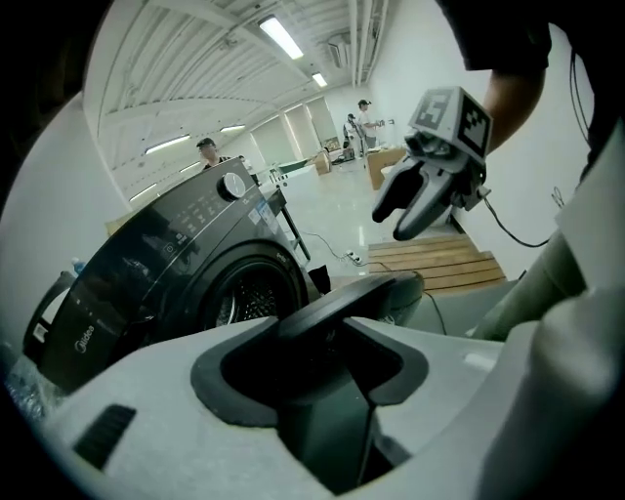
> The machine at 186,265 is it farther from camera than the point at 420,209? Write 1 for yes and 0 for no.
1
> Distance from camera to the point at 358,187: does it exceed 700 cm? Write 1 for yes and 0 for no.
0
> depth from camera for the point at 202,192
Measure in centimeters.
24 cm.
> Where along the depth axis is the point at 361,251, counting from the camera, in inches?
60 in.
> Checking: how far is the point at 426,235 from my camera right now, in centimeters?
138 cm.
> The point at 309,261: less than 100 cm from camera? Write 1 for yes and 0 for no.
0
